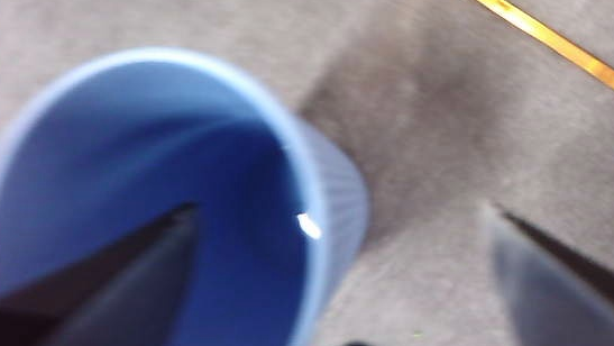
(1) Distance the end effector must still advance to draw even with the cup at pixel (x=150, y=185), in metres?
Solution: 0.023 m
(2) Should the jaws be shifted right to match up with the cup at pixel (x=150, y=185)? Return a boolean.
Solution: false
